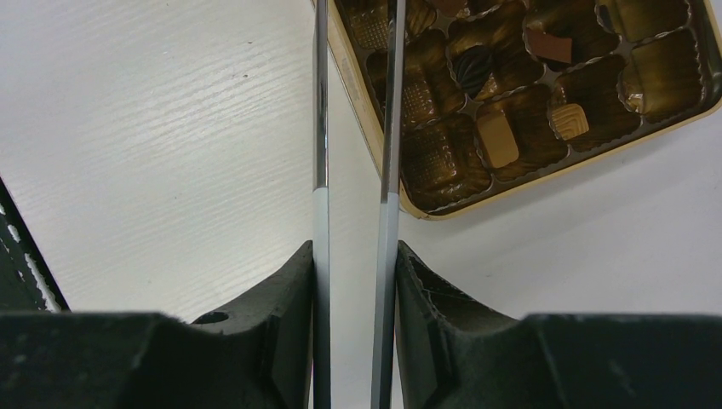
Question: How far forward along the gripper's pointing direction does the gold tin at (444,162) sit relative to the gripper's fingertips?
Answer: 8 centimeters

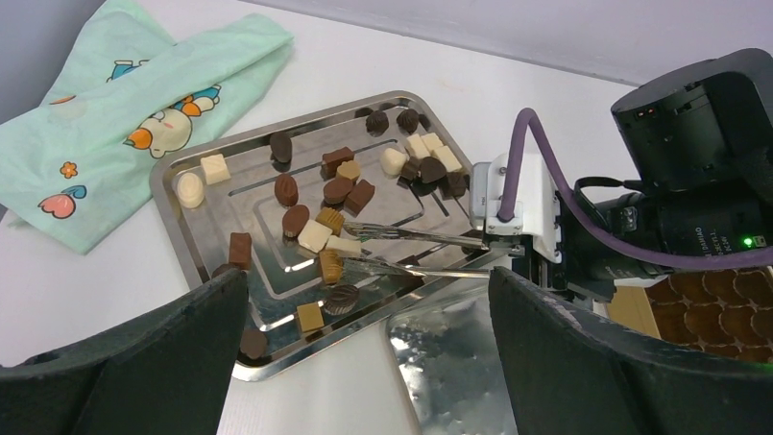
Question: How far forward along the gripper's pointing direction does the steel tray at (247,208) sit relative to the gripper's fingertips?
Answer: 21 centimeters

